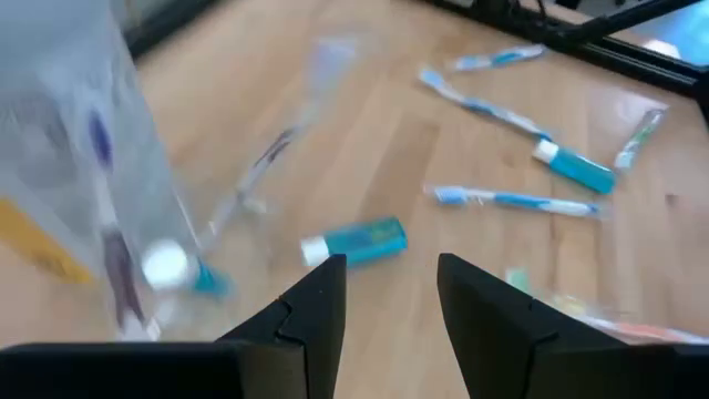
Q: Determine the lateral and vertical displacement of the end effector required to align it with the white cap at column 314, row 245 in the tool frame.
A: left: 4.6 centimeters and down: 7.7 centimeters
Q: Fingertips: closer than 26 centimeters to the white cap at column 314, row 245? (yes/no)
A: yes
